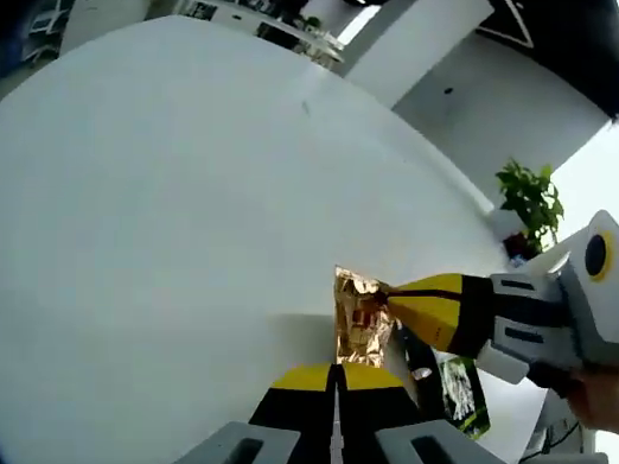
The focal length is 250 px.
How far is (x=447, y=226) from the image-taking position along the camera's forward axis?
415 mm

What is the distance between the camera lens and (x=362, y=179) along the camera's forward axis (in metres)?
0.308

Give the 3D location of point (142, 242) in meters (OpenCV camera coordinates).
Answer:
(-0.092, 0.003, 0.117)

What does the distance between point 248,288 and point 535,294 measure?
0.599ft

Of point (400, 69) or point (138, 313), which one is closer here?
point (138, 313)

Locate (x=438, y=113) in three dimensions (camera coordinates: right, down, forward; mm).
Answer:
(1552, -1523, 2583)

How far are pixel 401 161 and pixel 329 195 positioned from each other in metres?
0.314

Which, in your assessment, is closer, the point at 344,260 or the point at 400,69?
the point at 344,260

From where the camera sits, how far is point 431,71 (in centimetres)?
265.2

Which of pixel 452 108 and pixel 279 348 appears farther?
pixel 452 108

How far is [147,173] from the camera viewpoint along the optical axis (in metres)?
0.143

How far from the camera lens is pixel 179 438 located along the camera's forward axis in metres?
0.069

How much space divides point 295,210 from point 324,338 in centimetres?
10.3

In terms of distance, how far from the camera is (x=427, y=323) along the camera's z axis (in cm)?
12.3

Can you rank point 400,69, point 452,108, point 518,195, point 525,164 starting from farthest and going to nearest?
point 452,108, point 400,69, point 525,164, point 518,195

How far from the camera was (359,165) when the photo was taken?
0.334 meters

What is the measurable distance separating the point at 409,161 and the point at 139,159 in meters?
0.532

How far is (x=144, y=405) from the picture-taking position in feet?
0.230

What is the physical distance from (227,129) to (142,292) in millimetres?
175

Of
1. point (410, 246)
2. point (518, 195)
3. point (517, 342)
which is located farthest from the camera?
point (518, 195)

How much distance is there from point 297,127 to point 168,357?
0.949ft

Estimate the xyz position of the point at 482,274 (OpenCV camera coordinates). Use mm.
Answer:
(326, 74, 390)

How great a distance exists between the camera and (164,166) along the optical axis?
0.155 meters
